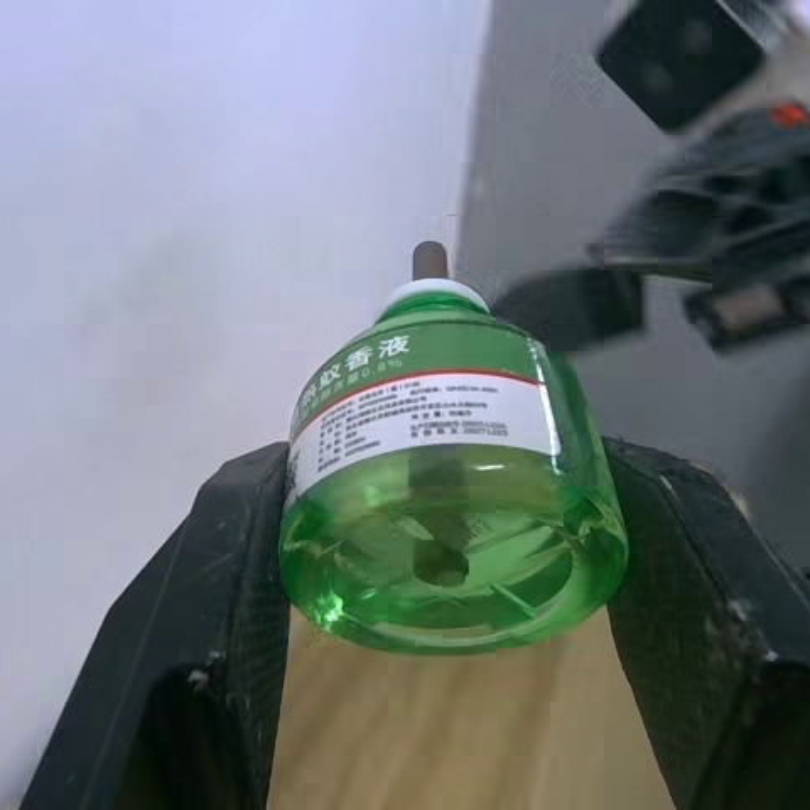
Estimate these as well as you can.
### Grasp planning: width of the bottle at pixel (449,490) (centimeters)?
3.8

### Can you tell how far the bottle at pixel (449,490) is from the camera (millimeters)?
69

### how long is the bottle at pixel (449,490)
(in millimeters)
56

